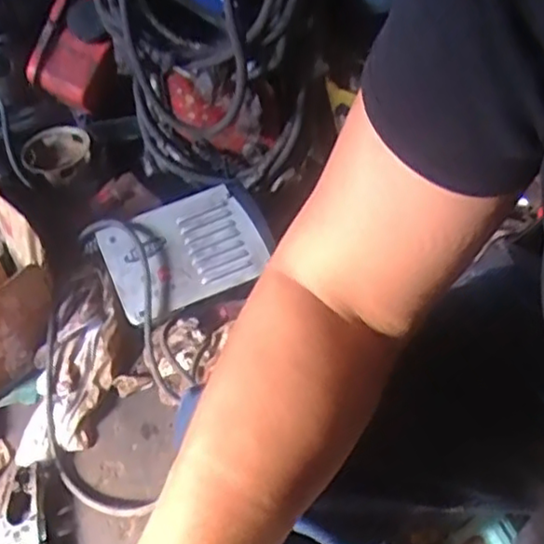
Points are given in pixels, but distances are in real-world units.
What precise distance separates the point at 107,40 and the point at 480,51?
0.850 meters

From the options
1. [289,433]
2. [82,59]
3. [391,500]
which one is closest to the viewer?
[289,433]

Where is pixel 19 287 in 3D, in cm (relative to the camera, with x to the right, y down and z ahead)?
(-32.6, 2.0, 86.7)

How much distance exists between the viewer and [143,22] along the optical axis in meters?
0.985

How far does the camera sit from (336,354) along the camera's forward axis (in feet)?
1.050

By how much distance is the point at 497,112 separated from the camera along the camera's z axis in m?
0.235

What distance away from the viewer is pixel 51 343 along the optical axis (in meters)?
0.919

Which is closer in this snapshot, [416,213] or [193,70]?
[416,213]

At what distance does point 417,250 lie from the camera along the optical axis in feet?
0.950

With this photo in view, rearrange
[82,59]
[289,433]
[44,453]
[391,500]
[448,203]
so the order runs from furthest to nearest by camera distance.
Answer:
[82,59] → [44,453] → [391,500] → [289,433] → [448,203]

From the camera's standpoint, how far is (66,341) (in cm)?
92.1

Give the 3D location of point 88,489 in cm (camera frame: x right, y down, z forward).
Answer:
(-23.0, 27.2, 84.2)

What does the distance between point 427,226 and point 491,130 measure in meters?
0.050

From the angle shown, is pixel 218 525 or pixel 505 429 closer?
pixel 218 525

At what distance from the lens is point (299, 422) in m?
0.302

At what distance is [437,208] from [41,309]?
75.4 centimetres

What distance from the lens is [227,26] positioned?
0.855m

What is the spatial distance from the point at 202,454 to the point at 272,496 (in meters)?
0.035

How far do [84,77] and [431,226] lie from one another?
0.841 metres

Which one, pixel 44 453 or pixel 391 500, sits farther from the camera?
pixel 44 453

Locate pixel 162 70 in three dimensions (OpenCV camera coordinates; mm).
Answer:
(-153, -281, 948)

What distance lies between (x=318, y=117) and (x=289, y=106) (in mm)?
78

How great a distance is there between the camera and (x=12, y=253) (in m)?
1.012
